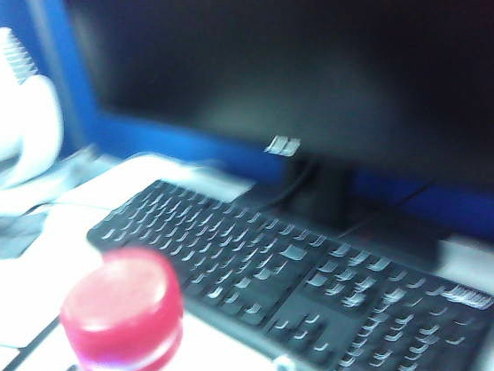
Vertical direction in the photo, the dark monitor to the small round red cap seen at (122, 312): down.
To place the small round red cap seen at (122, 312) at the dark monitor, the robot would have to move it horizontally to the right in the image.
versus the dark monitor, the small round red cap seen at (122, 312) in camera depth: closer
